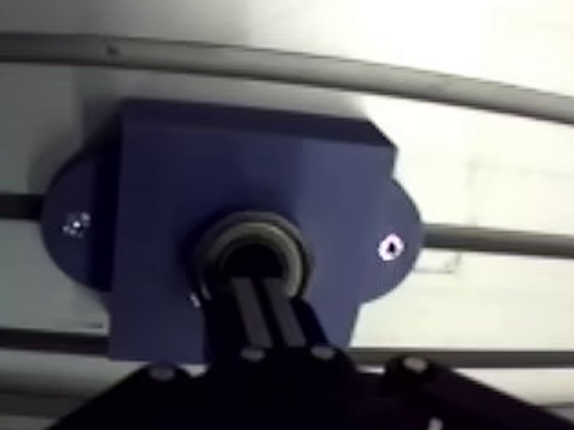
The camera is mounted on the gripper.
Checking: how far is pixel (558, 108) from pixel (514, 13)? Measure in millimeters. Roughly is fine.
Answer: 42
Checking: how far is pixel (491, 66) from pixel (41, 217)? Measure in millimeters. Roughly is fine.
Answer: 146
Checking: how far is pixel (248, 95) from pixel (144, 84)? Measure in millimeters. Roughly is fine.
Answer: 30
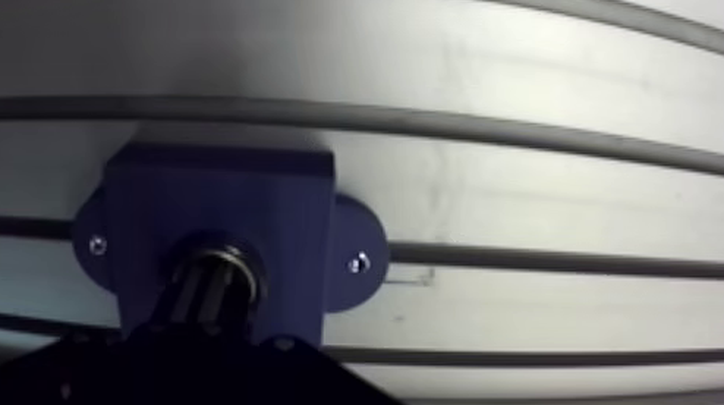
Checking: how far is pixel (261, 311) from pixel (293, 150)? Measure in millimeters. Roughly is fine.
Answer: 56
Checking: how far is pixel (425, 8) from pixel (647, 386)? Measure in millimeters. Roughly is fine.
Answer: 213
Checking: how far is pixel (384, 347) from pixel (415, 63)? Measure in millimeters. Roughly is fine.
Answer: 114
